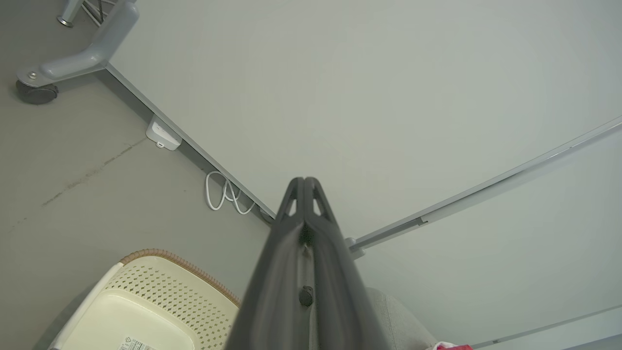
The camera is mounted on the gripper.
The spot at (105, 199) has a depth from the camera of 0.510 m.
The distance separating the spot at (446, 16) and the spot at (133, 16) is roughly 0.728 m.
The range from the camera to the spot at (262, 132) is 0.696 m.
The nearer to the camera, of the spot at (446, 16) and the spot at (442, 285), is the spot at (446, 16).
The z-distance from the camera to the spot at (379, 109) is 0.647 m.
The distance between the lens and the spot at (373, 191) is 0.799 m.
